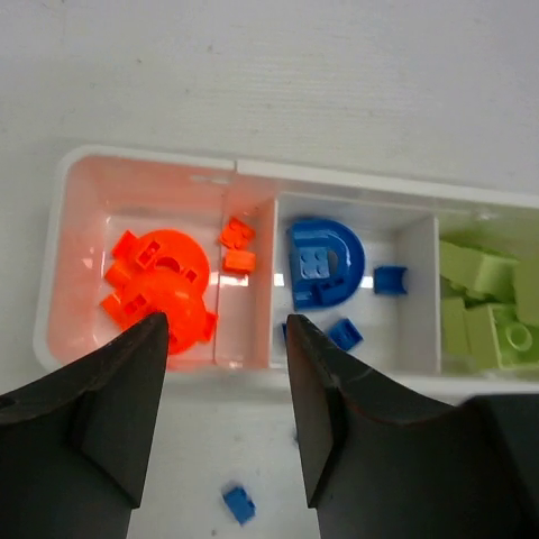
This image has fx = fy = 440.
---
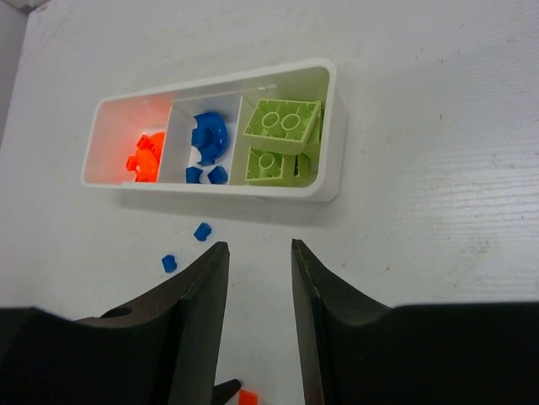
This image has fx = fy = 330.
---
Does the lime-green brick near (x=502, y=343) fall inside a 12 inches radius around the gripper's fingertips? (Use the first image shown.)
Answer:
Yes
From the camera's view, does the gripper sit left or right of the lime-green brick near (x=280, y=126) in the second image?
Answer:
left
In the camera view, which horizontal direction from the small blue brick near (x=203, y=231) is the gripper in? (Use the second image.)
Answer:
right
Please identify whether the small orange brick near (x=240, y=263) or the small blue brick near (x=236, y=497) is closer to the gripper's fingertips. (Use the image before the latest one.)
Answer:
small orange brick
